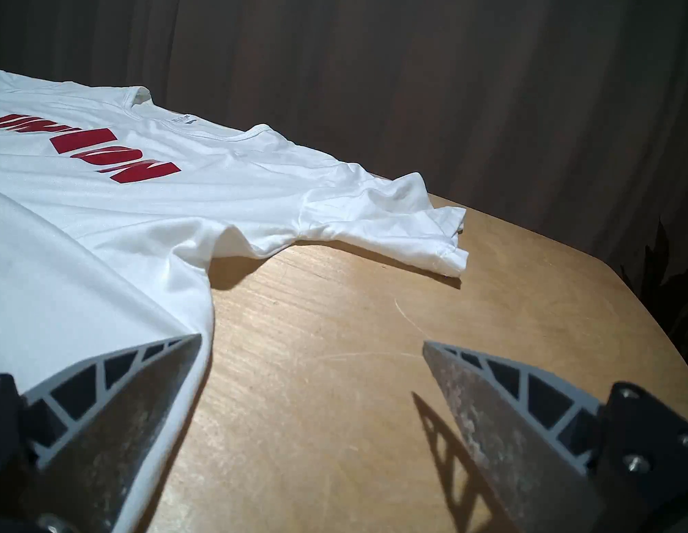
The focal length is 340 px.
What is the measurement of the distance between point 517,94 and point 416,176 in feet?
2.41

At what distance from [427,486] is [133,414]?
0.304 feet

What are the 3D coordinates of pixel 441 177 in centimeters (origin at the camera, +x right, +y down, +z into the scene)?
(29.3, -26.2, 98.4)

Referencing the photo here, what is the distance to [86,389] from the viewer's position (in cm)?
6.5

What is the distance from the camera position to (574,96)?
0.79 meters

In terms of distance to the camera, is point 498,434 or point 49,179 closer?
point 498,434

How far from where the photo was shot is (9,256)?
120mm

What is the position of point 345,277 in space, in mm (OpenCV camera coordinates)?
(2, 7, 196)

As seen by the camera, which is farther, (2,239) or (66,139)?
(66,139)

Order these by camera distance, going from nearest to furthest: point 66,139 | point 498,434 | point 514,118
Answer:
1. point 498,434
2. point 66,139
3. point 514,118

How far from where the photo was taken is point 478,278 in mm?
249

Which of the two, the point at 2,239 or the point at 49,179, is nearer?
the point at 2,239

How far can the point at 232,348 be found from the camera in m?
0.13

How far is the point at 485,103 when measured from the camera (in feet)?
2.81

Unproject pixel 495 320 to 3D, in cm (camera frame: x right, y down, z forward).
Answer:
(9.5, 3.4, 20.9)

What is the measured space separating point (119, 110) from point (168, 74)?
81.1cm

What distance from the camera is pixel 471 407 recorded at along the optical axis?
9.1 cm

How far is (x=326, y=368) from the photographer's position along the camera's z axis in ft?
0.45

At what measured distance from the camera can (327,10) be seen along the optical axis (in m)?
0.82

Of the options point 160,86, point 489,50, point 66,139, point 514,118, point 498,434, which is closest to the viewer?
point 498,434

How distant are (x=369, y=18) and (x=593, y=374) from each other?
3.153 ft

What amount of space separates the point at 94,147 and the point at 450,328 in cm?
30.0

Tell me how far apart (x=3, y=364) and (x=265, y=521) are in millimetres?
98
